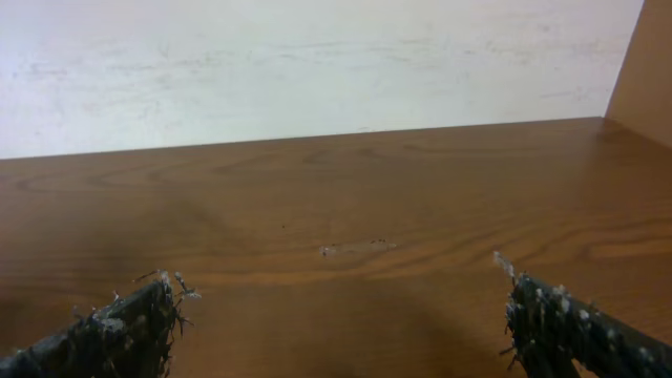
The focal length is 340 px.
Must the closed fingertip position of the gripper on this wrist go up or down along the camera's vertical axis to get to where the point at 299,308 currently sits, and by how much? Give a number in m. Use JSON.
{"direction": "down", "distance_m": 0.072}

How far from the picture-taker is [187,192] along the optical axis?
1.556 feet

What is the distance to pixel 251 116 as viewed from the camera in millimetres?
593

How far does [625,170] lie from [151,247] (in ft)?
2.053

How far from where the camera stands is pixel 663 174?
0.460 metres

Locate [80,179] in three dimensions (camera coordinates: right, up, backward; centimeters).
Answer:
(-39.0, 1.3, -52.1)

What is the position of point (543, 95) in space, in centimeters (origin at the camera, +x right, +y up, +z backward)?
(38.0, 16.7, -61.1)

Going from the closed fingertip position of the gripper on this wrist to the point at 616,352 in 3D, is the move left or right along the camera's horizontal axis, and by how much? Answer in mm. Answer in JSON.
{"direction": "right", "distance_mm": 50}

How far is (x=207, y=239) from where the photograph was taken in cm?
38.5

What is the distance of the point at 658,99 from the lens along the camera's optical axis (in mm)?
538

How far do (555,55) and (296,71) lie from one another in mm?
442

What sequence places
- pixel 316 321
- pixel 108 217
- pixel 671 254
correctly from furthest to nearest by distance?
pixel 108 217 → pixel 671 254 → pixel 316 321

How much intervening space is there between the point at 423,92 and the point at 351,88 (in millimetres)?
128

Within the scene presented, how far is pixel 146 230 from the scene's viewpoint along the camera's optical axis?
1.329ft

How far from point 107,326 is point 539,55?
27.15 inches

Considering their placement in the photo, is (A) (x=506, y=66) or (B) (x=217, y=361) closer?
(B) (x=217, y=361)

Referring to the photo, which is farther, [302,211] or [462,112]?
[462,112]

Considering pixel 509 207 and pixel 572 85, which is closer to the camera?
pixel 509 207

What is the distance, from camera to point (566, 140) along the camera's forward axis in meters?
0.566

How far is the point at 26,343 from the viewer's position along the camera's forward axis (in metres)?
0.280

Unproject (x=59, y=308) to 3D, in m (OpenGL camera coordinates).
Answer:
(-0.252, -0.111, -0.310)

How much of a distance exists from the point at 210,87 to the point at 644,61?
715mm

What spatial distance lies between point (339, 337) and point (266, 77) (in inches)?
17.09

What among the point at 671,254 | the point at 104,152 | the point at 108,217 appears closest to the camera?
the point at 671,254

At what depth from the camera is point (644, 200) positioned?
413 mm

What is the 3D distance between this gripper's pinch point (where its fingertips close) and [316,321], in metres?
0.208

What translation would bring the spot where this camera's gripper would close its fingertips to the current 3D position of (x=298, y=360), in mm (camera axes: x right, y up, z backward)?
(-26, -97, -164)
